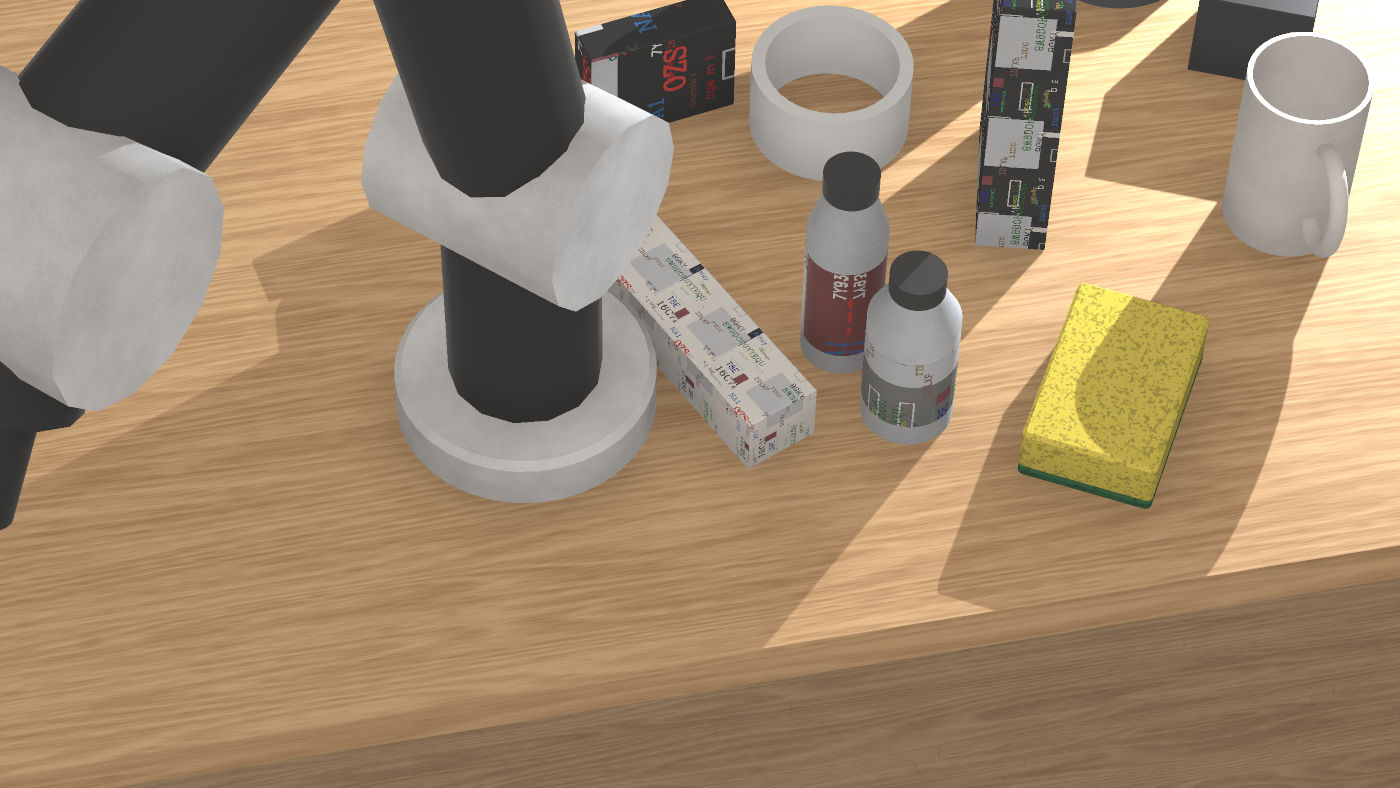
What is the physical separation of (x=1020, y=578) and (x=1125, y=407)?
10.9 cm

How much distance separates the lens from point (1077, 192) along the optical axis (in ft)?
6.786

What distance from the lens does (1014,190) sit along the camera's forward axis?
200.4 cm

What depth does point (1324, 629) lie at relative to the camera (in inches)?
106.08

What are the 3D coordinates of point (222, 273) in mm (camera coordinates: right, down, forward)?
(-264, -67, 2022)

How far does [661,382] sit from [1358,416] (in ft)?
1.232

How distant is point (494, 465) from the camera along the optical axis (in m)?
1.901

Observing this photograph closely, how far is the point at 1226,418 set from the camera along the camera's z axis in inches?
77.52

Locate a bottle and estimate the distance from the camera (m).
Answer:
(843, 262), 1.912 m

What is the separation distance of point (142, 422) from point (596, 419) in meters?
0.247

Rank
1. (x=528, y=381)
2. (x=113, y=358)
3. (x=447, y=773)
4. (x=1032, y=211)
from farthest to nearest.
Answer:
(x=447, y=773) → (x=1032, y=211) → (x=528, y=381) → (x=113, y=358)

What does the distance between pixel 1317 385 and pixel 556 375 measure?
1.374 feet

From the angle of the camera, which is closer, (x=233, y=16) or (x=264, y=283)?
(x=233, y=16)

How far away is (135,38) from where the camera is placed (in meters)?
1.445

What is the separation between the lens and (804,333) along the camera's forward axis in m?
1.979

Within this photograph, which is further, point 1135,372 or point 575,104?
point 1135,372

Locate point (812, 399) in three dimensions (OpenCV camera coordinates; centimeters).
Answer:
(5.9, 0.3, 193.3)

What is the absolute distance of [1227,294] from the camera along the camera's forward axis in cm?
202.3
